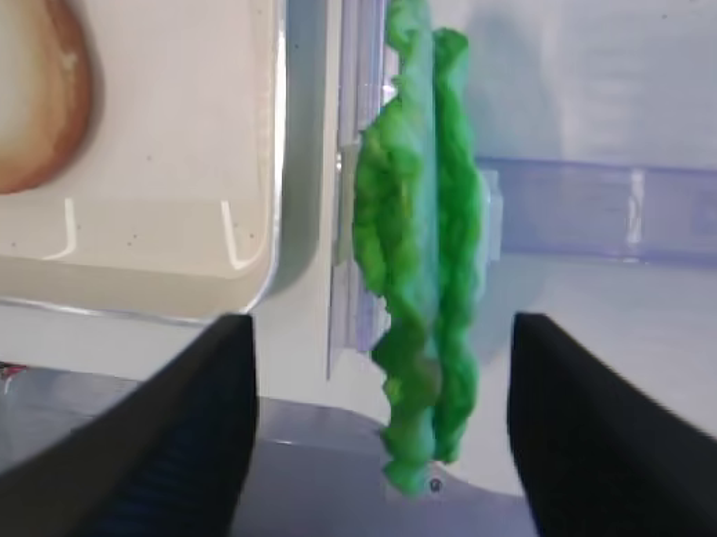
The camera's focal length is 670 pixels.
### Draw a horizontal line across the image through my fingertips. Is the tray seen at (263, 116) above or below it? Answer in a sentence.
The tray seen at (263, 116) appears above the fingertips in the image.

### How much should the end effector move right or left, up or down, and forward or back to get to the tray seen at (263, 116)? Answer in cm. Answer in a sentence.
For the jaws to reach the tray seen at (263, 116), they need to travel 4.3 cm left, 1.2 cm up and 14.1 cm forward.

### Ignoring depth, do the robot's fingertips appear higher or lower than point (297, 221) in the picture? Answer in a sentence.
In the picture, the robot's fingertips appear lower than point (297, 221).

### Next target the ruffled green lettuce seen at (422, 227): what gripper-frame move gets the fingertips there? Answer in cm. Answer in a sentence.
The gripper-frame move from the fingertips to the ruffled green lettuce seen at (422, 227) is 0.7 cm right, 2.4 cm up and 0.4 cm forward.

